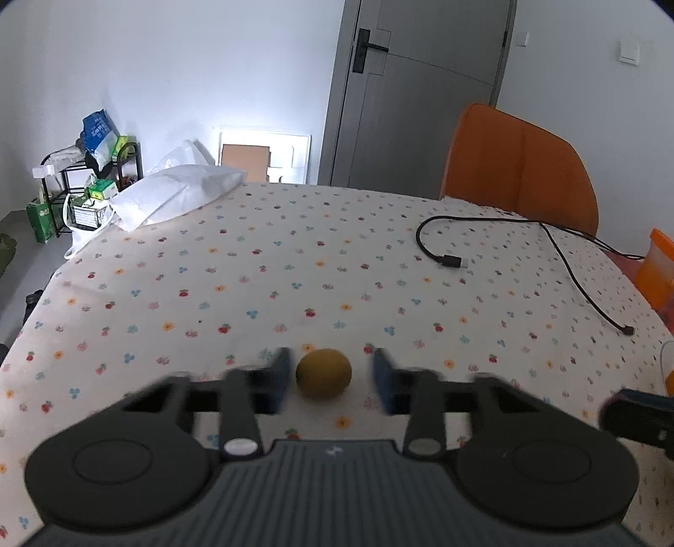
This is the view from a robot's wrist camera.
> How far does the yellow-brown fruit at 323,373 sit from pixel 453,441 in cm? Round it. Leave out the unit.
8
> Please tell me the depth of the yellow-brown fruit at 323,373 as seen from the camera. Answer in cm. Round it. Leave out the unit.
15
> which one closer to camera, pixel 93,341 or pixel 491,34?
pixel 93,341
> Tell me which of pixel 453,441 and pixel 345,157 is more distant from the lens.
pixel 345,157
> distance camera pixel 178,427
Answer in cm. Round it. Leave out the unit.
6
> What's the distance from my viewpoint to pixel 124,181 in cm? Round it. Leave out the unit.
136
